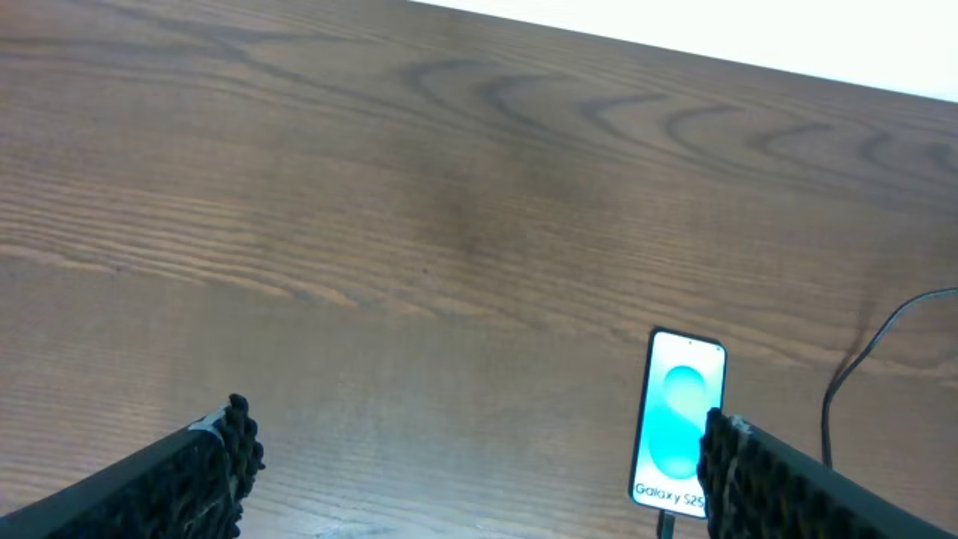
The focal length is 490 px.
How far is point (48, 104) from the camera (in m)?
0.470
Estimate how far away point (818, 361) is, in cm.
48.4
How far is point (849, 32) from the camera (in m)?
0.520
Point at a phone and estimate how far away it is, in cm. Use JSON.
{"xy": [683, 391], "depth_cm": 45.3}
